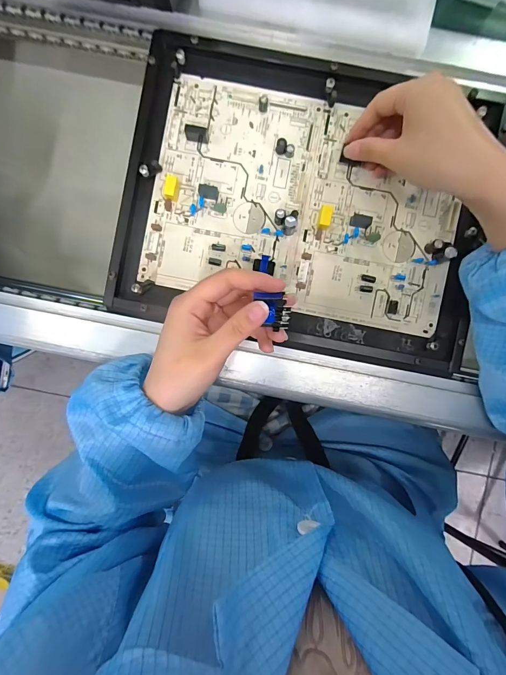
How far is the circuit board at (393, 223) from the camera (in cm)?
31.9
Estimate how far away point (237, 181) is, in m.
0.306
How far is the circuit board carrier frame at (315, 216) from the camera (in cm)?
31.9
